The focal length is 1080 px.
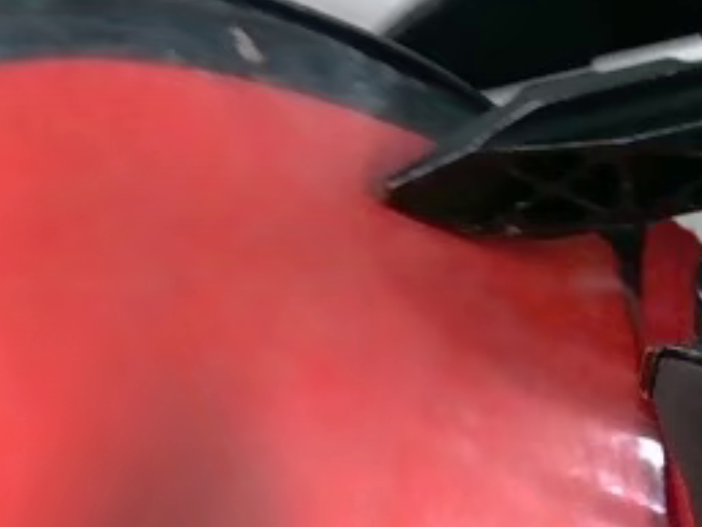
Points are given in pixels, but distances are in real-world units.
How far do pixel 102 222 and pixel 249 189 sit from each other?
30mm

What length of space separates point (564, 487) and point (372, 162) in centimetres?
7.0

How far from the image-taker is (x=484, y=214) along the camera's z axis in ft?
0.66

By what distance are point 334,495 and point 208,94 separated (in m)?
0.08

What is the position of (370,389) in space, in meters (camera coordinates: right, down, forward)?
(0.002, 0.019, 0.166)

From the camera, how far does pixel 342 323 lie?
17.1 centimetres

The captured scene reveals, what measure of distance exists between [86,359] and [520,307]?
0.267 feet

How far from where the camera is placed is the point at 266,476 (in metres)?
0.15

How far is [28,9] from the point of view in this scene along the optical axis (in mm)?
179

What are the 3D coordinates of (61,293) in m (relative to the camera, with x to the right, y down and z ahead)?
(-0.043, 0.005, 0.158)

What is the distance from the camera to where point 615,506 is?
0.579 ft

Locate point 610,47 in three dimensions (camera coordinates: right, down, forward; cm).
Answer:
(5.4, -4.6, 24.2)

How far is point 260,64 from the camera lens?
0.21 m

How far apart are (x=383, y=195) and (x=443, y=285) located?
0.02m

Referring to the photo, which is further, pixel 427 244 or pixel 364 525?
pixel 427 244

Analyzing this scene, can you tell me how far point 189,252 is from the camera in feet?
0.54

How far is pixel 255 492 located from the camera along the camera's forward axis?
149 millimetres

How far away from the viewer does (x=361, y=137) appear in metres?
0.21

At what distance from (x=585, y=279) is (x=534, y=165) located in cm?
3.2

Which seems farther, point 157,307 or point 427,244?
point 427,244
